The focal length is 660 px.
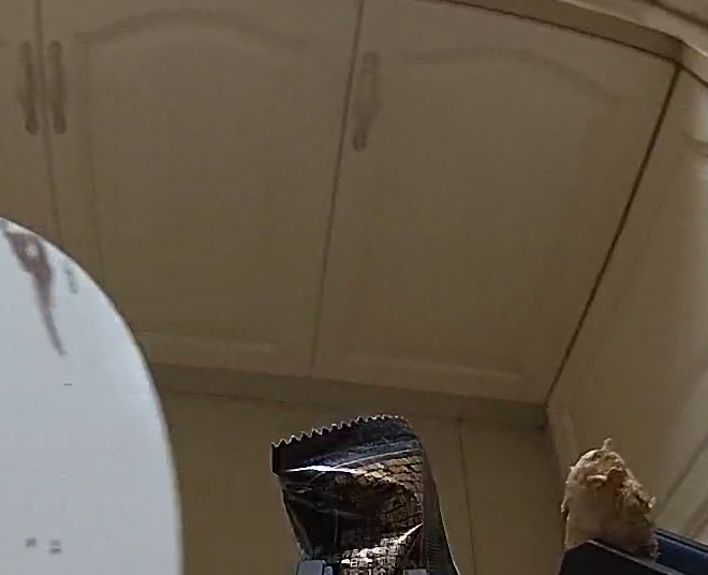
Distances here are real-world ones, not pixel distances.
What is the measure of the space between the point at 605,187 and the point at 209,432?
27.29 inches

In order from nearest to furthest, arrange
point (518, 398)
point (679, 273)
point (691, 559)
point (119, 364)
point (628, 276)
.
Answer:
point (691, 559), point (119, 364), point (679, 273), point (628, 276), point (518, 398)

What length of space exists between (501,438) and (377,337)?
0.955 feet

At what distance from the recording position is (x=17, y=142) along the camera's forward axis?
0.826 m

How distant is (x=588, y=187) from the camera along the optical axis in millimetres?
862

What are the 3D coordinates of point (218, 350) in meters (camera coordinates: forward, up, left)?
(1.037, -0.093, 0.208)

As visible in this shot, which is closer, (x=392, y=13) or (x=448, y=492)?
(x=392, y=13)

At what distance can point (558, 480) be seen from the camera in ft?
3.312

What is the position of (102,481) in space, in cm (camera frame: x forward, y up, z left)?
(22.6, -6.6, 9.0)

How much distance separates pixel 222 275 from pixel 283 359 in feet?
0.579

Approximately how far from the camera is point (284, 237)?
36.28 inches

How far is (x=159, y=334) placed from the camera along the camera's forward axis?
3.348 feet

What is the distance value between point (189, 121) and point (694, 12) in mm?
811

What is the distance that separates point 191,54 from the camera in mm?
773

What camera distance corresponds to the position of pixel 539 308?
979mm

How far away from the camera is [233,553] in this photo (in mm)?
882

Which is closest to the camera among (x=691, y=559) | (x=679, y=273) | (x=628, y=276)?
(x=691, y=559)

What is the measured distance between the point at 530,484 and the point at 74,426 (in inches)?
36.24

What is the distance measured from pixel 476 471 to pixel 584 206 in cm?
45.2

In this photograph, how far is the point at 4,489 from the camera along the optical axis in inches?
8.49

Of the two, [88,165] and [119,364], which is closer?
[119,364]

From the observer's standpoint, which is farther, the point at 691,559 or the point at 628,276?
the point at 628,276

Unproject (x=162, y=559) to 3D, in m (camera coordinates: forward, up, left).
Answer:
(0.203, -0.086, 0.063)
